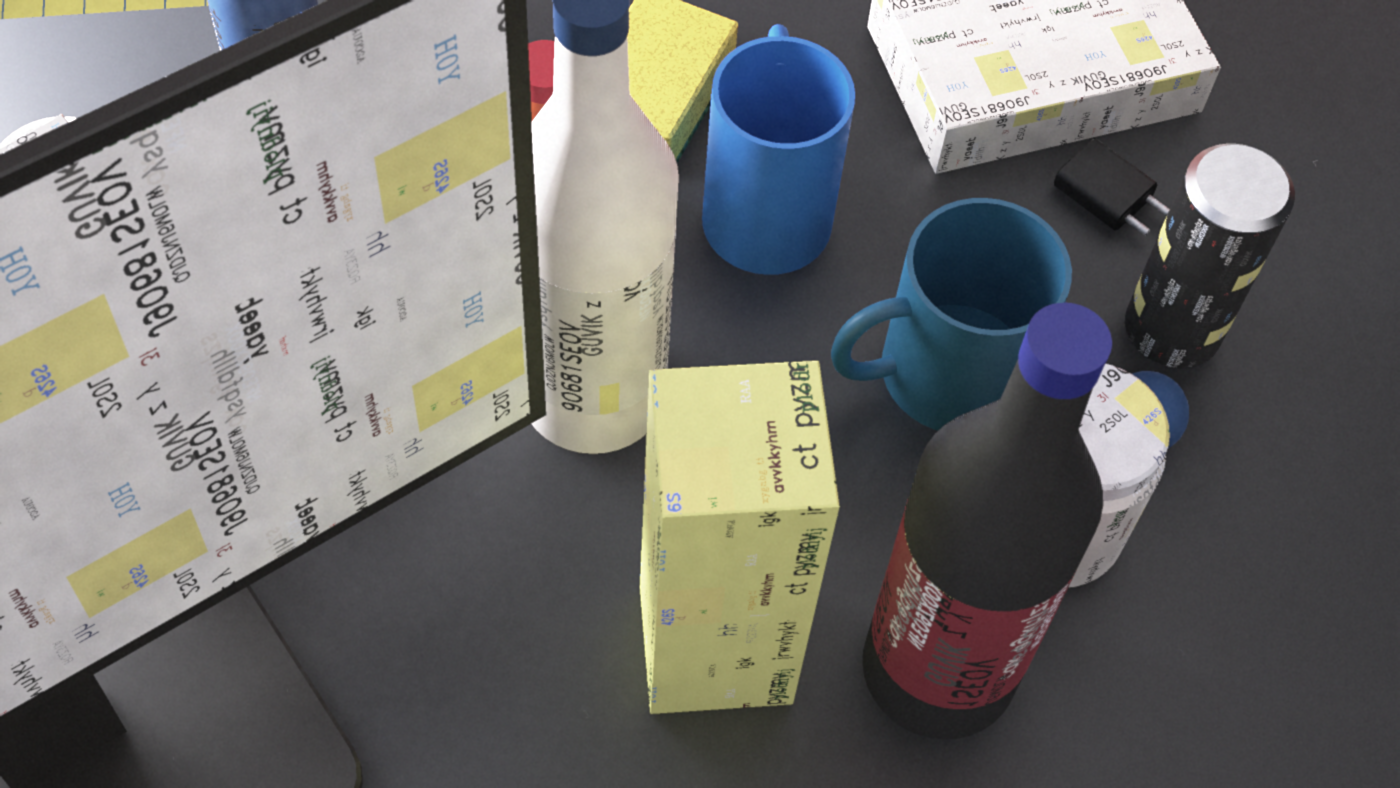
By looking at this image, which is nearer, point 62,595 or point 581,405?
point 62,595

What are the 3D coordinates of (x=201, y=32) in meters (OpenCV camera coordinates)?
(-0.289, -0.210, 1.119)

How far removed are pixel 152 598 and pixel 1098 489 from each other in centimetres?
38.8

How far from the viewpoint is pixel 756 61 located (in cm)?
100.0

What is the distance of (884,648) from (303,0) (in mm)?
482

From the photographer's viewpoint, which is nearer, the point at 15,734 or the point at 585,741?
the point at 15,734

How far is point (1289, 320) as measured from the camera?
3.451ft

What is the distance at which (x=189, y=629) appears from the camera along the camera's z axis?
0.92 metres

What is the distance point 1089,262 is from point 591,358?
0.31m

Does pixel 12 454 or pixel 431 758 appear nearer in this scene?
pixel 12 454

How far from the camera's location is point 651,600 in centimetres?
85.4

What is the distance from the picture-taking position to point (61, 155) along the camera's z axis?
0.57m

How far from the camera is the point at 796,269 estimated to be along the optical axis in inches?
41.49

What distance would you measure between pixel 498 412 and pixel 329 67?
0.27 metres

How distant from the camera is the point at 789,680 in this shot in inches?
35.41

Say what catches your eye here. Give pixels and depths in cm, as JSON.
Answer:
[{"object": "can", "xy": [1208, 254], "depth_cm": 94.1}]

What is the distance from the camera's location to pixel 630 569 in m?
0.96

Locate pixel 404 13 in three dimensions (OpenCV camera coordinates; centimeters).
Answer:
(-9.4, -12.1, 61.2)
